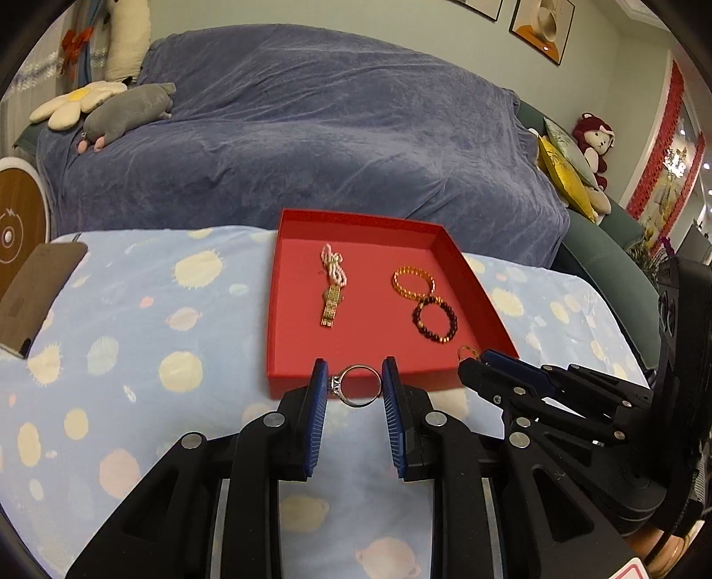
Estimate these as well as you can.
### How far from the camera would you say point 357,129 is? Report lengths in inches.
35.2 inches

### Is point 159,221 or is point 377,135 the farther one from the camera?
point 377,135

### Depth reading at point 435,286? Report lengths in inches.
14.6 inches

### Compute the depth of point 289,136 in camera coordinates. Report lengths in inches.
28.4 inches

